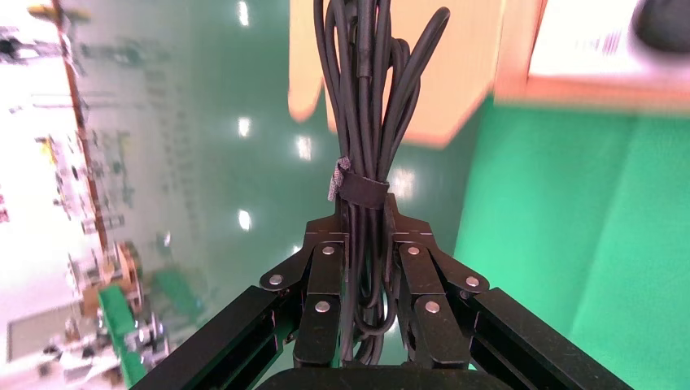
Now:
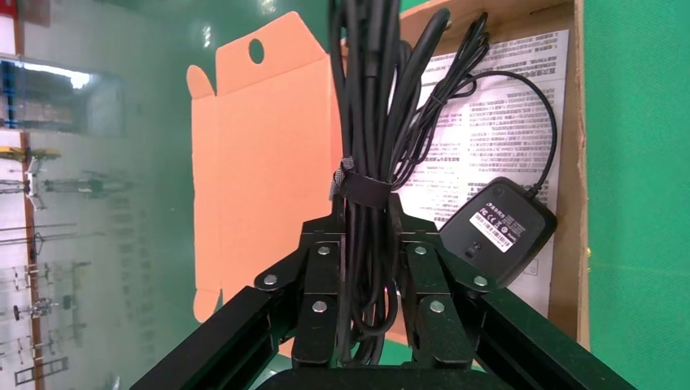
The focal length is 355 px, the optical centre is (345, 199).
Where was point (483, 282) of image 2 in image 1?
on the gripper
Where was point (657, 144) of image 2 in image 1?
out of view
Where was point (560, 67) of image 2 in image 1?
out of view
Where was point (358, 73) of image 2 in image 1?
moved
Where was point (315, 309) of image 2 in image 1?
on the gripper
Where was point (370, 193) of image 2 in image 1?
moved
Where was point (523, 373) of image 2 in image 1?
on the gripper
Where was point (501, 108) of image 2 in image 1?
out of view
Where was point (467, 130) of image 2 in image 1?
out of view
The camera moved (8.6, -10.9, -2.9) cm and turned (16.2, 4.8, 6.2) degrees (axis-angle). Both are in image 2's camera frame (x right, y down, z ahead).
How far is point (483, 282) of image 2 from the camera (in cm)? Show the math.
Same point in image 1: it moves with the camera, so can't triangulate
Estimated depth ~ 10.7 cm
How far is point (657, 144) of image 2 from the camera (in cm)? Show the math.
Same point in image 1: out of view, so can't triangulate
Estimated depth ~ 18.8 cm
